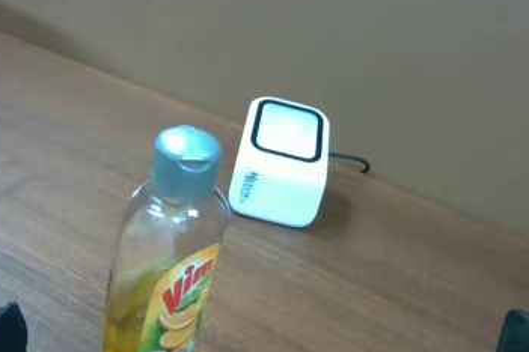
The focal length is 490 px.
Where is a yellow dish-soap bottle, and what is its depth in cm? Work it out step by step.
Location: (178, 208)
Edges: (113, 260), (210, 282)
Apparent span = √((210 - 113)² + (282 - 260)²) = 99 px
Actual span ≈ 4.9 cm
Distance = focal length × actual span / apparent span = 490 × 4.9 / 99 = 24.3 cm
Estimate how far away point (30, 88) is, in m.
0.636
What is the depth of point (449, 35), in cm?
54.9
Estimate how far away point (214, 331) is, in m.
0.340
